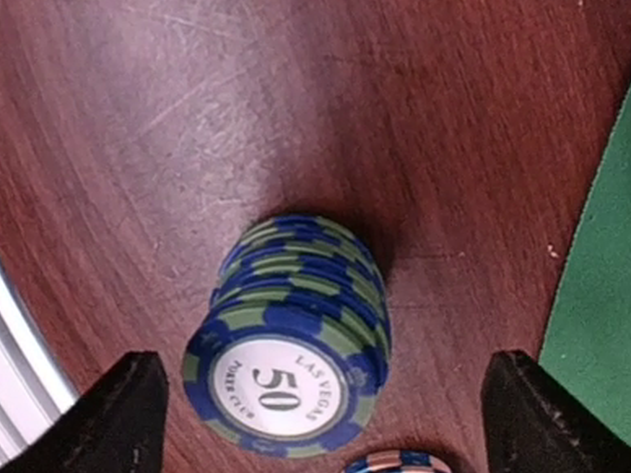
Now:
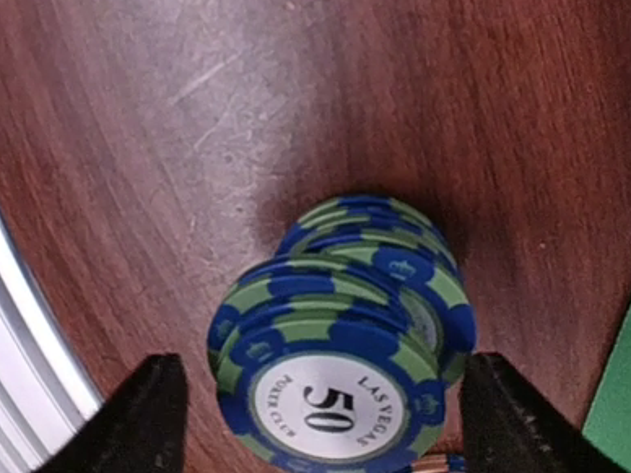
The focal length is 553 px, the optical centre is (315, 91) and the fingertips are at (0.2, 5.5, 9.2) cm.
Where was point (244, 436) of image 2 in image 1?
[212, 421]
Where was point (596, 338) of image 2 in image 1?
[524, 337]
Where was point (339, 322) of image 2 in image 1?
[271, 309]
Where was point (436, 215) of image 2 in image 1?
[361, 229]
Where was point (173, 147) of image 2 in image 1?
[135, 180]
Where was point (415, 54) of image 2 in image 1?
[333, 91]
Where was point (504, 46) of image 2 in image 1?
[411, 79]
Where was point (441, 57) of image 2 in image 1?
[355, 92]
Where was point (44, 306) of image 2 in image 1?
[33, 327]
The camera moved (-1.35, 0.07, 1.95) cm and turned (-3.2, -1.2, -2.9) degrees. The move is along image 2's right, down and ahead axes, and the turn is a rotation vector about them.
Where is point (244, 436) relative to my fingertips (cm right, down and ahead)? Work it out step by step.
Same point in image 1: (212, 421)
Lens distortion: significant, but it mostly cancels in the depth
With the camera's turn undone = (212, 421) rotated by (3.2, 1.2, 2.9) degrees = (212, 374)
Shift in y = 374 - 436 = -62 px
Pixels from centre = 374 - 91 = 283 px
Depth = (focal length * move down - pixels from centre * move ahead) / shift = (553 * 0.07 - 283 * 1.95) / (-62) = (38.71 - 551.85) / (-62) = -513.14 / (-62) = 8.3 cm
Right of the camera ~ -1.2 cm
Down from the camera ~ 6.0 cm
From the fingertips = (right, down, depth) - fingertips = (-1.2, 6.0, 8.3) - (0.2, 5.5, 9.2) = (-1.4, 0.5, -0.9) cm
Between the fingers? yes
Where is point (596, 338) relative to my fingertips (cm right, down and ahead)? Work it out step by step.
Same point in image 1: (524, 337)
Lens distortion: too large to triangulate
Estimated depth ~ 11.9 cm
Right of the camera ~ 7.2 cm
Down from the camera ~ 6.3 cm
From the fingertips = (right, down, depth) - fingertips = (7.2, 6.3, 11.9) - (0.2, 5.5, 9.2) = (7.0, 0.8, 2.7) cm
Between the fingers? no
